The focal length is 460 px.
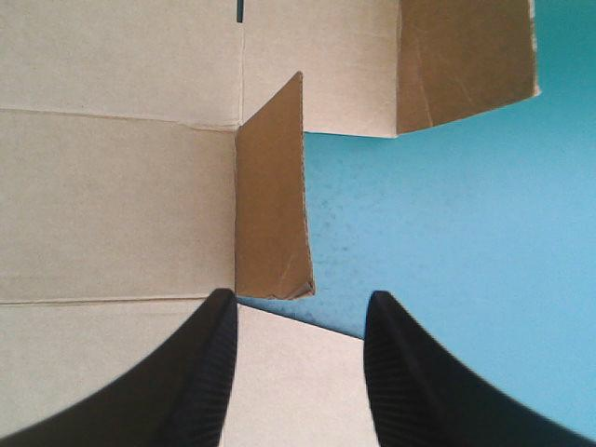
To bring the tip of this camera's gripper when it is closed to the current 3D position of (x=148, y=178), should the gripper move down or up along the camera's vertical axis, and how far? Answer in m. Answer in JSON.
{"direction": "up", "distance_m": 0.045}

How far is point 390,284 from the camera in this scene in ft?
0.972

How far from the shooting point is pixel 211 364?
91 mm

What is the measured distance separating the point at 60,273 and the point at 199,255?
0.069 metres

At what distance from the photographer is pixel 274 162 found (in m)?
0.213

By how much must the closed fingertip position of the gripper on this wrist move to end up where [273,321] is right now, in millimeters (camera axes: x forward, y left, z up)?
(148, 15, -38)

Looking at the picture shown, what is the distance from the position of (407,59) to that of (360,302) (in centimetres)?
15.7

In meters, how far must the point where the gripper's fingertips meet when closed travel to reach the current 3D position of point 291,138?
0.093

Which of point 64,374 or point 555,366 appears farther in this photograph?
point 555,366

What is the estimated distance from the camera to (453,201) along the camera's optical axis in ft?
1.028

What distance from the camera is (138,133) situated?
0.250m

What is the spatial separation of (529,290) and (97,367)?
0.285 m

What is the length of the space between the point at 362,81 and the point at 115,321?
0.202 metres

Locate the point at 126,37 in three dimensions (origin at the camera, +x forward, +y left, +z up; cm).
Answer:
(25.1, 9.2, 8.9)

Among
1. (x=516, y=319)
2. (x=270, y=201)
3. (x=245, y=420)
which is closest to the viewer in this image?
(x=270, y=201)

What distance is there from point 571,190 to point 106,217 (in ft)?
1.059

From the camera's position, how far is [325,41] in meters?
0.286

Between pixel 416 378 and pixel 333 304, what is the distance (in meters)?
0.206

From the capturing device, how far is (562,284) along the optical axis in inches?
13.45

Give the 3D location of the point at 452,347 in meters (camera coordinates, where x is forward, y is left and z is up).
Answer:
(0.309, -0.104, -0.097)

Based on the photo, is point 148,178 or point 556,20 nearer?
point 148,178

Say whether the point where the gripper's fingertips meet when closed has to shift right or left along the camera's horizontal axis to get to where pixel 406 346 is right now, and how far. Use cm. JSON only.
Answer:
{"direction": "right", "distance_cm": 2.0}

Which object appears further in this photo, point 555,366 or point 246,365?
point 555,366

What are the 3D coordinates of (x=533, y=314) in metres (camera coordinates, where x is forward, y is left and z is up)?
(0.332, -0.169, -0.080)

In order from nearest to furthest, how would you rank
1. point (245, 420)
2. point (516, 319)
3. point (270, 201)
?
point (270, 201)
point (245, 420)
point (516, 319)

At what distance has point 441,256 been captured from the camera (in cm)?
30.9

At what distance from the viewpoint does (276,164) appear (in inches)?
8.29
